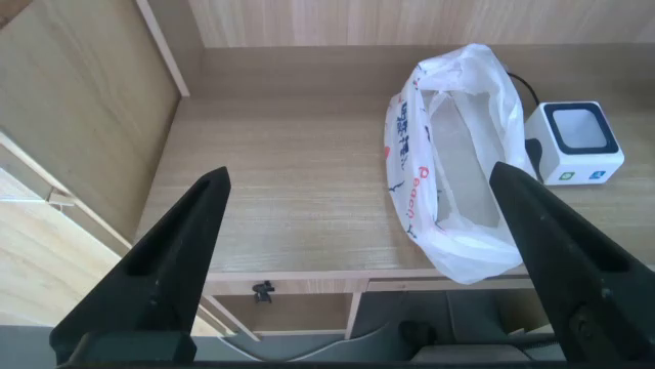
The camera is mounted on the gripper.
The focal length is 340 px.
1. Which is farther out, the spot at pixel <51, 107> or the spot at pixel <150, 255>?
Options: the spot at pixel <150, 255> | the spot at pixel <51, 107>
the spot at pixel <51, 107>
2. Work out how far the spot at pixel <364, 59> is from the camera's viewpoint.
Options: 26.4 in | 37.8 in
26.4 in
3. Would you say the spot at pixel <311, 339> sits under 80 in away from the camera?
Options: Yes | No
Yes
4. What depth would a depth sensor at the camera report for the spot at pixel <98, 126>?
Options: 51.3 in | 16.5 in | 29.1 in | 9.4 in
16.5 in
